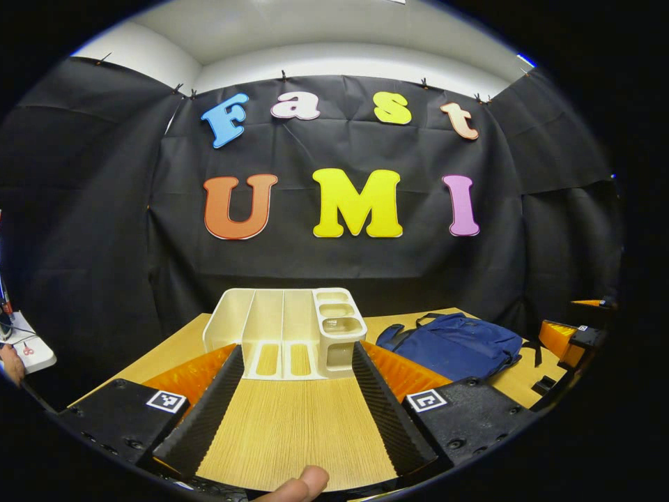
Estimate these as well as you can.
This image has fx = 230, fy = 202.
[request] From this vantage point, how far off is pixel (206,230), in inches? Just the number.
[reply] 29.4
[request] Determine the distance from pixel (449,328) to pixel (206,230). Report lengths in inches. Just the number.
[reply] 36.2
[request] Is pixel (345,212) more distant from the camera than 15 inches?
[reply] yes
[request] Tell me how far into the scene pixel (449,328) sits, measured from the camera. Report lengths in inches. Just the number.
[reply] 20.9
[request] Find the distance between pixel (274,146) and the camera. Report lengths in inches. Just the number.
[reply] 31.7
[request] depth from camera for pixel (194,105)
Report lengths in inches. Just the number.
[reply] 29.5
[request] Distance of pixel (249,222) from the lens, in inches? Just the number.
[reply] 30.7
